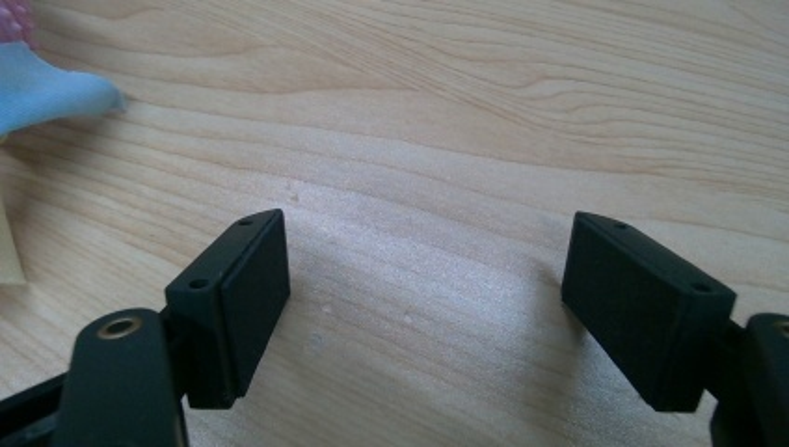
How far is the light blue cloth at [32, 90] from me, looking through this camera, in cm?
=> 10.5cm
